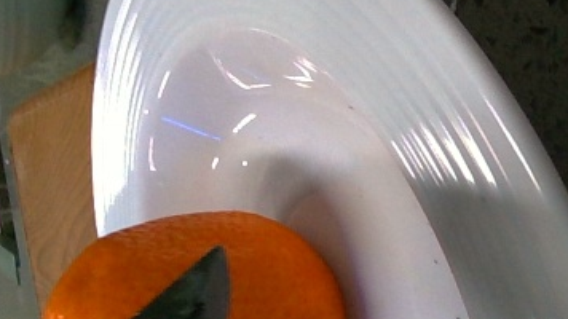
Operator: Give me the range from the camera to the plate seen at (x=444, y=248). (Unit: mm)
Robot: ~91 mm.
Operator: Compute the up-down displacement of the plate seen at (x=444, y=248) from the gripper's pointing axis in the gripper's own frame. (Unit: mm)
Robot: 8 mm up.
